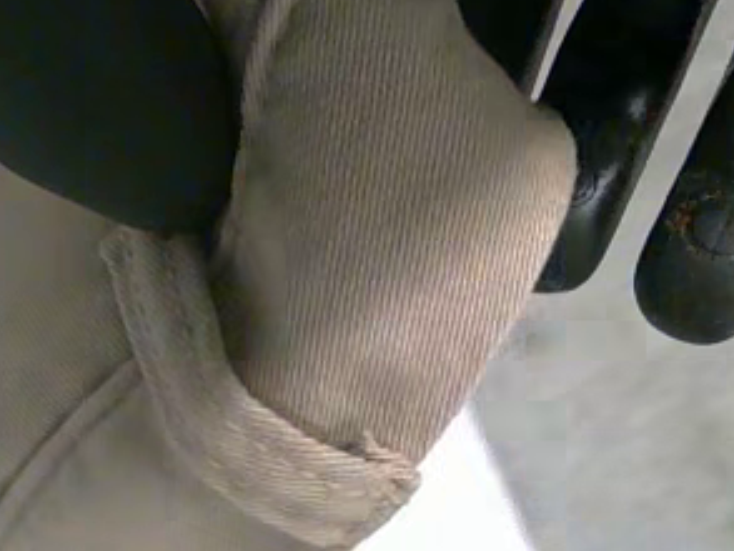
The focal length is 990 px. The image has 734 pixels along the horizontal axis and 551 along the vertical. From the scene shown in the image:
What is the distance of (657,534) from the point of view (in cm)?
68.0

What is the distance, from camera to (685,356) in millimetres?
665

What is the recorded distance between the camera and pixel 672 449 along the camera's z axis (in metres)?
0.67

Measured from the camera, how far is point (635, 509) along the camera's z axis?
687 mm

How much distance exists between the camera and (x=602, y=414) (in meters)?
0.69

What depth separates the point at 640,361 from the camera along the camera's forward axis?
680 millimetres

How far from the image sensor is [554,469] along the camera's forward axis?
715 mm

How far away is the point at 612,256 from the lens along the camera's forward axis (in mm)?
686
